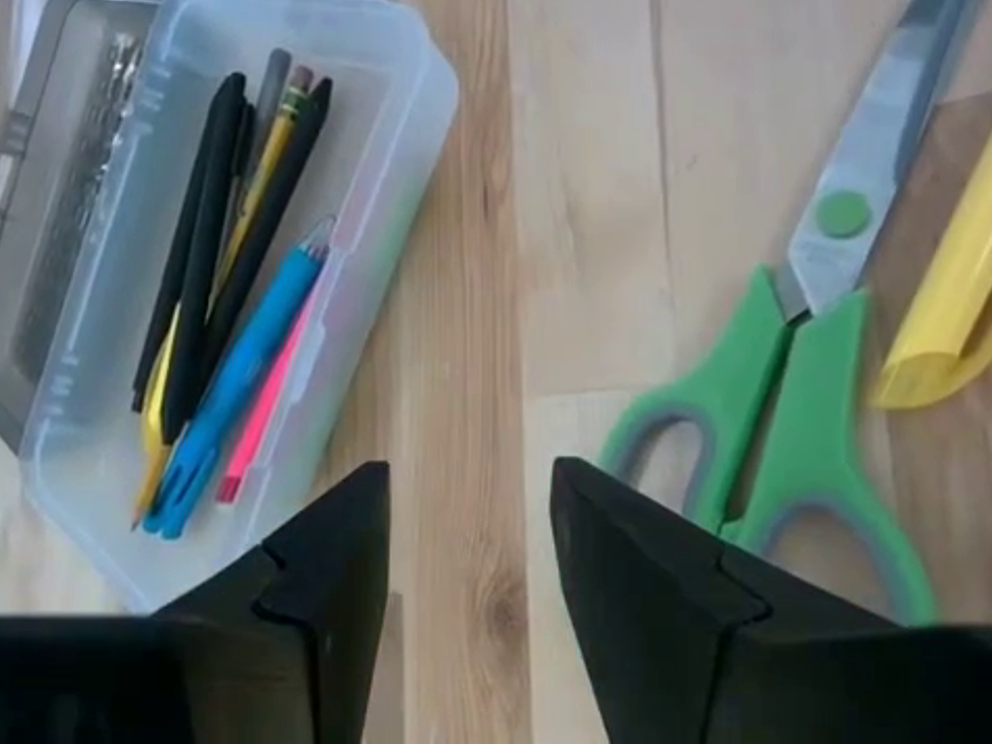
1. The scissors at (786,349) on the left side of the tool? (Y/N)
N.
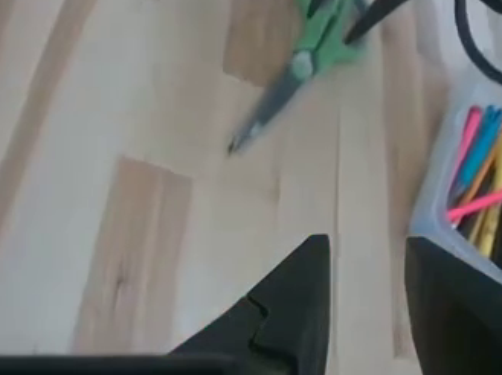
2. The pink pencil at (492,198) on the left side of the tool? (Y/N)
N.
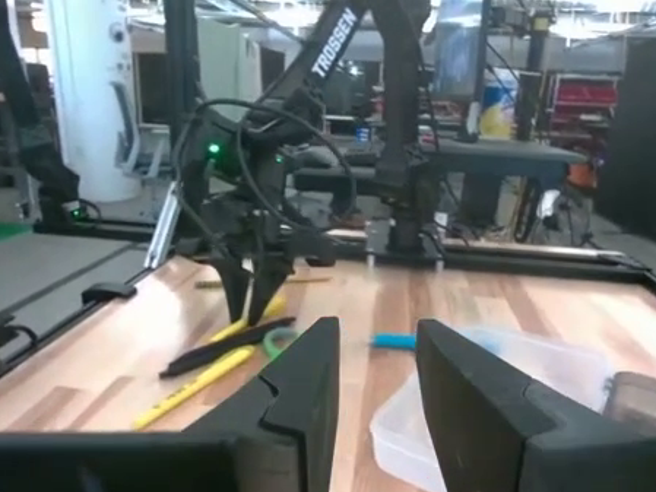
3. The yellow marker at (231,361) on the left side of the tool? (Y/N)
Y.
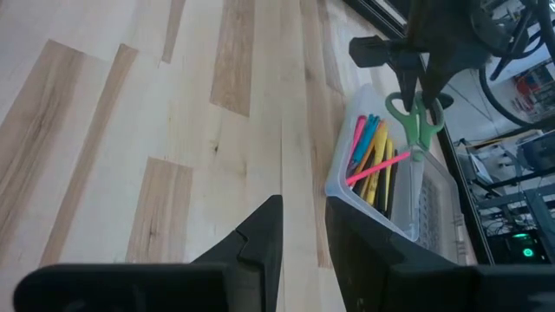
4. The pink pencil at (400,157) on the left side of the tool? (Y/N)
N.
